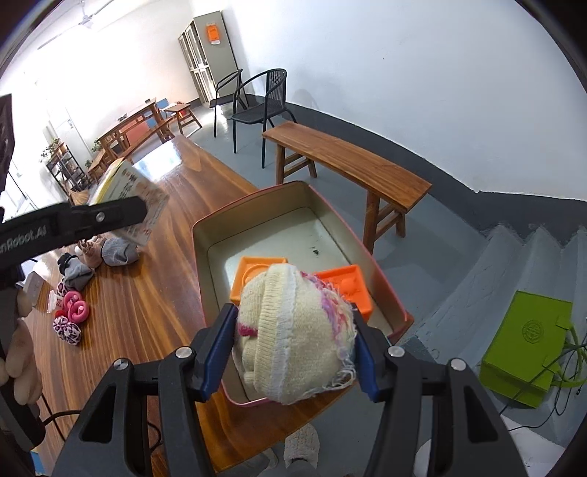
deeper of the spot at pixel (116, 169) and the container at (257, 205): the container at (257, 205)
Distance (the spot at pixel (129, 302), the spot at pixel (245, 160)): 187.8 centimeters
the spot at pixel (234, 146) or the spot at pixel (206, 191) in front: the spot at pixel (206, 191)
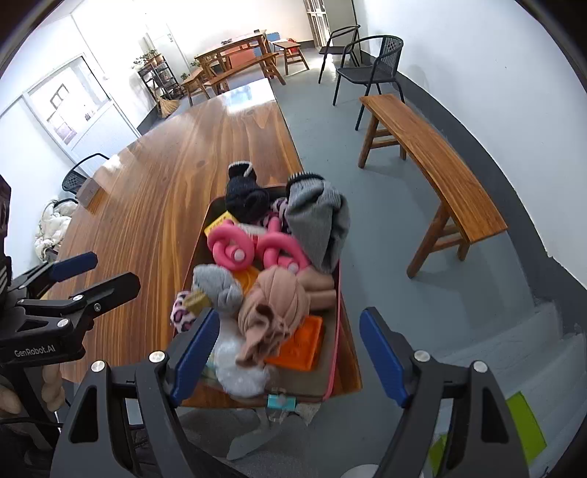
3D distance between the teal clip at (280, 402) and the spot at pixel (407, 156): 160.7 centimeters
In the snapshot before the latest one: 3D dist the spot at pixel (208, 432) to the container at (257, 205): 31.3 centimeters
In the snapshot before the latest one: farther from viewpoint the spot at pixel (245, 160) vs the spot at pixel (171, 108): the spot at pixel (171, 108)
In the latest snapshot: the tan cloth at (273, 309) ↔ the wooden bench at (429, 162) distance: 85.2 centimeters
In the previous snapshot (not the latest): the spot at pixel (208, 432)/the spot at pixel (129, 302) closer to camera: the spot at pixel (208, 432)
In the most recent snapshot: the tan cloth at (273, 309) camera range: 14.8 centimeters
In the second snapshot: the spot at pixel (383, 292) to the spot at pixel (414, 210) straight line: 51.9 centimeters
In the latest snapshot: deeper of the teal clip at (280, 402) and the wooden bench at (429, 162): the wooden bench
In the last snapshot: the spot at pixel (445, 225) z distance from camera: 68.8 centimeters
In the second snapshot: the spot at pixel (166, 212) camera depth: 40.4 centimeters
